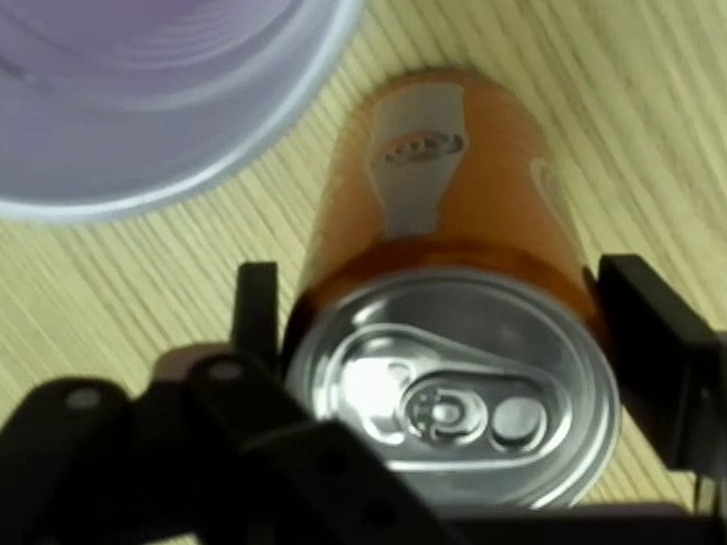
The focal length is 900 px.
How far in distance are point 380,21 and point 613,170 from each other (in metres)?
0.071

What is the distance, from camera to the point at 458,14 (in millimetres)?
220

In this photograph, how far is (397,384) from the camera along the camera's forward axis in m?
0.145

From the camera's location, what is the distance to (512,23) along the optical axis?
0.721 ft

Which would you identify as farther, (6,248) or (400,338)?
(6,248)

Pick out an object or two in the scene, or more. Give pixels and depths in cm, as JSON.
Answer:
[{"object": "orange can", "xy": [488, 199], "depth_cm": 15.8}]

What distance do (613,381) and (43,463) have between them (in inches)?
3.36

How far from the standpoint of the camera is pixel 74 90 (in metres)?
0.145

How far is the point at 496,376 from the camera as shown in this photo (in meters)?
0.144

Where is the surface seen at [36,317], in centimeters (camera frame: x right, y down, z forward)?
(-10.3, 1.4, 27.5)

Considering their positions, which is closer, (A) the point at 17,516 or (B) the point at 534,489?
(A) the point at 17,516

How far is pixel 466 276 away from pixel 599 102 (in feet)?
0.352

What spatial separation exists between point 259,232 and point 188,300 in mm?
33

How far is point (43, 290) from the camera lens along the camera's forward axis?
0.270 metres

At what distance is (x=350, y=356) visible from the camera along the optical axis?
14.4cm

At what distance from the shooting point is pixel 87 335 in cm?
27.6

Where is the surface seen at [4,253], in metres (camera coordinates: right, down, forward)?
(-0.110, -0.006, 0.264)
